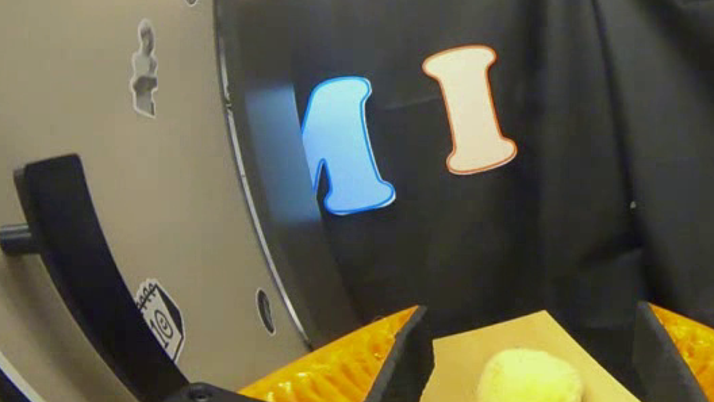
Given the spot at column 499, row 26 and the spot at column 257, row 198, the farther one from the lens is the spot at column 499, row 26.
The image puts the spot at column 588, row 270 at a depth of 898mm.
Between the spot at column 379, row 77 and the spot at column 221, row 247, the one that comes first in depth is the spot at column 221, row 247.
The actual distance between the spot at column 257, row 198 and the spot at column 452, row 172 is close to 583mm.
The distance between the lens and the spot at column 444, row 122 is 882mm.
The depth of the spot at column 452, row 172 is 899mm.
